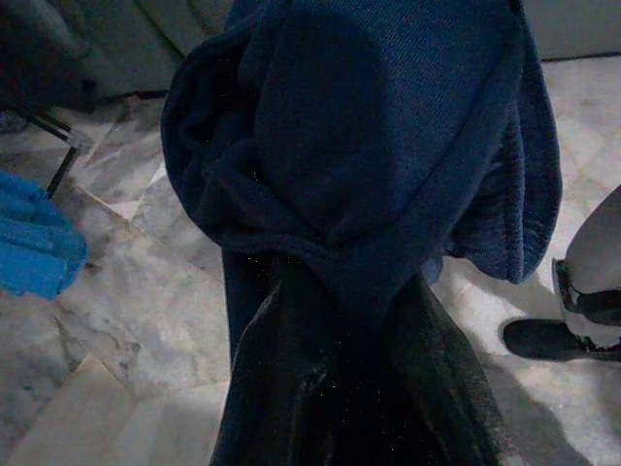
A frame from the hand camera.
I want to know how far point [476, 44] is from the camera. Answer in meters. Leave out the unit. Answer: 0.07
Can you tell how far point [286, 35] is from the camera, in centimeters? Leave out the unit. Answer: 8
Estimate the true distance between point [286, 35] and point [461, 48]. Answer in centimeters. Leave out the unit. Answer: 3
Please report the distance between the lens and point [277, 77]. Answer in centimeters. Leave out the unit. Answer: 8
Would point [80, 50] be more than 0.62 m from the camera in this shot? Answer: Yes
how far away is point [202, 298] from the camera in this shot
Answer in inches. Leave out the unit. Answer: 35
